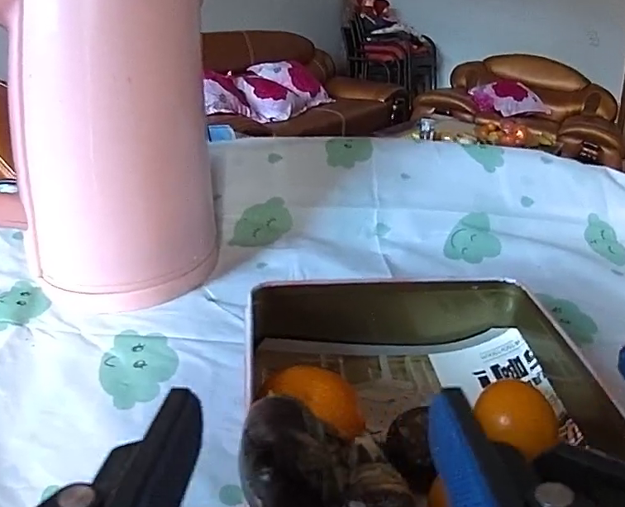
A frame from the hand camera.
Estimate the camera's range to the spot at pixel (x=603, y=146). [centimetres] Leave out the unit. 291.3
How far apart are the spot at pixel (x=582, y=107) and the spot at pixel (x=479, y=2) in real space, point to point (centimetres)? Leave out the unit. 134.4
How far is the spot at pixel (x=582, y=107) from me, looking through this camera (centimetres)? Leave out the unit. 326.6
